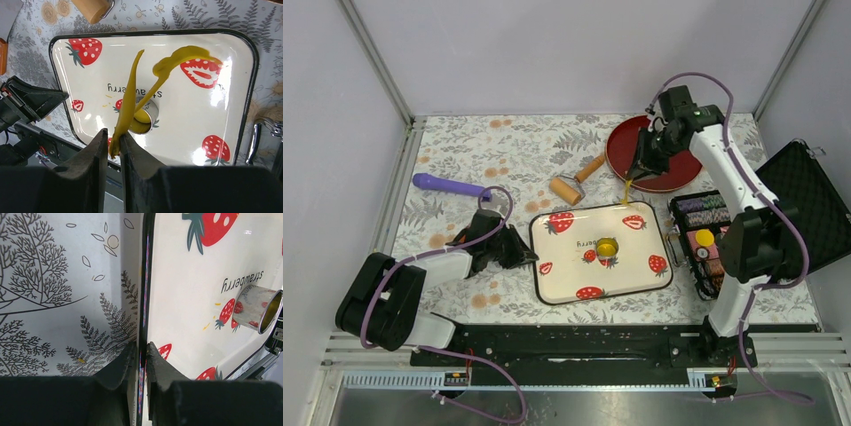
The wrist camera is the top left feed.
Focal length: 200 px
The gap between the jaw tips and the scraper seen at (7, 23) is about 0.431 metres.
